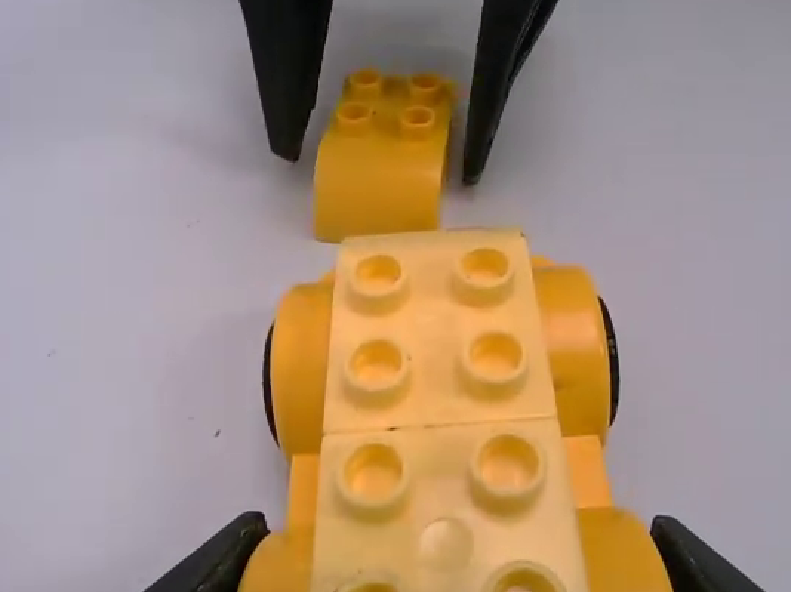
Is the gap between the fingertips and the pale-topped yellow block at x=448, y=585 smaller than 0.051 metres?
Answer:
yes
